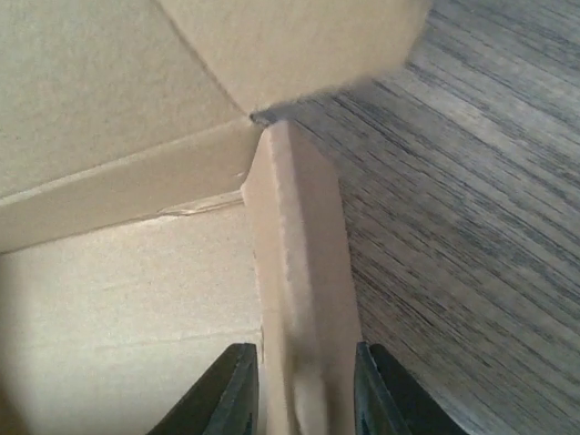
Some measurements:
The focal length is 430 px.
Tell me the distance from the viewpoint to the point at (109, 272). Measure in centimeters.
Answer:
18.0 cm or so.
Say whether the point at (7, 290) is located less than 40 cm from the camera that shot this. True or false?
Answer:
true
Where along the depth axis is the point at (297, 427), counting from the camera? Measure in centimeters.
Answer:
It's roughly 9.5 cm from the lens.
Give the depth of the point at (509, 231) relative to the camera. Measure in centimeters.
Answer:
12.5 cm from the camera.
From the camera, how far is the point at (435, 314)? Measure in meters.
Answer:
The camera is 0.130 m from the point at (435, 314).
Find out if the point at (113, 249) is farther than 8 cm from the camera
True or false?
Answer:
true
